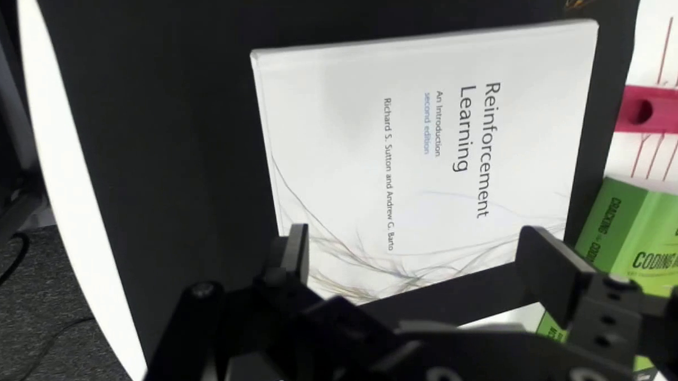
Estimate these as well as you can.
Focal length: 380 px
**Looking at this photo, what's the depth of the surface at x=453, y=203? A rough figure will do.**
29 cm

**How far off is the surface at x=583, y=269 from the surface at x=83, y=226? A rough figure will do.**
27 cm

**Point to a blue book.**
No blue book visible

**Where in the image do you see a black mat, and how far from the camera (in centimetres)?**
x=168, y=158, 25 cm

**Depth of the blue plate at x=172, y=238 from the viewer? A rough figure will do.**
Can't see any blue plate

